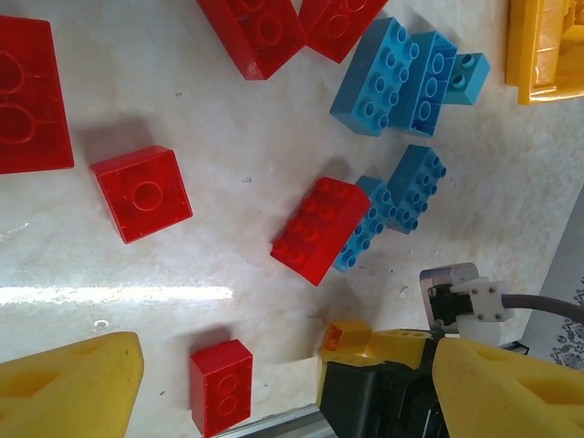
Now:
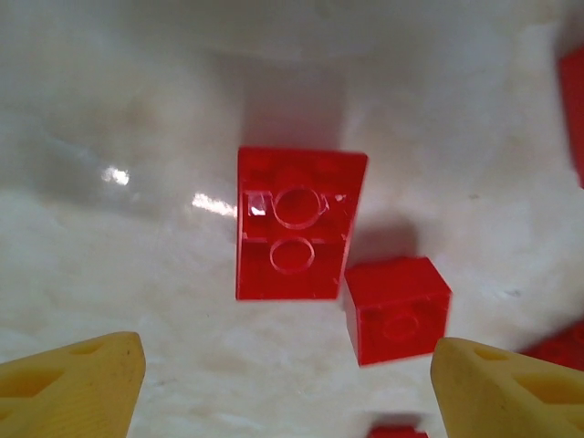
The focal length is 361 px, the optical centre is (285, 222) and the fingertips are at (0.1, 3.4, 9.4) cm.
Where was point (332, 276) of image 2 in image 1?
[60, 144]
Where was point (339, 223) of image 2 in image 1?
[48, 89]
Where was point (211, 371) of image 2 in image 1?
out of view
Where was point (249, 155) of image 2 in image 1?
out of view
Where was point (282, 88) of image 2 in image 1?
out of view
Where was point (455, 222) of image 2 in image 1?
[173, 116]
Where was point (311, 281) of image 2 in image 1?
[41, 152]
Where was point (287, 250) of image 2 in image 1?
[5, 121]
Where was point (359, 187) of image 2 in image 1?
[51, 54]
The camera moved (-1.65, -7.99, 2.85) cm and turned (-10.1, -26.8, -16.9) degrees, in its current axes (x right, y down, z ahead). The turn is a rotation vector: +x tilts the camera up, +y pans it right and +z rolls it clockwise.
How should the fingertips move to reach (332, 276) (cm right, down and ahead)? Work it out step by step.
In image 1: (60, 144)
Lens distortion: small
With the camera's turn undone = (60, 144) rotated by (10.1, 26.8, 16.9) degrees = (281, 55)
Parallax in y = 55 - 276 = -221 px
Pixels from centre = 55 - 222 = -167 px
Depth = (focal length * move down - pixels from centre * move ahead) / parallax = (361 * (-7.99) - (-167) * 2.85) / (-221) = (-2884.39 - (-475.95)) / (-221) = -2408.44 / (-221) = 10.9 cm
Right of the camera = (x - centre x) * depth / focal length = (332 - 285) * 10.9 / 361 = 1.4 cm
Down from the camera = (y - centre y) * depth / focal length = (276 - 222) * 10.9 / 361 = 1.6 cm
From the fingertips = (right, down, depth) - fingertips = (1.4, 1.6, 10.9) - (0.1, 3.4, 9.4) = (1.3, -1.8, 1.5) cm
Would closing now pinch that exact spot? no
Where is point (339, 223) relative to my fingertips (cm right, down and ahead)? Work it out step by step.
In image 1: (48, 89)
Lens distortion: small
With the camera's turn undone = (48, 89) rotated by (10.1, 26.8, 16.9) degrees = (284, 0)
Parallax in y = 0 - 223 = -223 px
Pixels from centre = 0 - 222 = -222 px
Depth = (focal length * move down - pixels from centre * move ahead) / parallax = (361 * (-7.99) - (-222) * 2.85) / (-223) = (-2884.39 - (-632.7)) / (-223) = -2251.69 / (-223) = 10.1 cm
Right of the camera = (x - centre x) * depth / focal length = (339 - 285) * 10.1 / 361 = 1.5 cm
Down from the camera = (y - centre y) * depth / focal length = (223 - 222) * 10.1 / 361 = 0.0 cm
From the fingertips = (right, down, depth) - fingertips = (1.5, 0.0, 10.1) - (0.1, 3.4, 9.4) = (1.4, -3.4, 0.7) cm
Would closing now pinch that exact spot? no
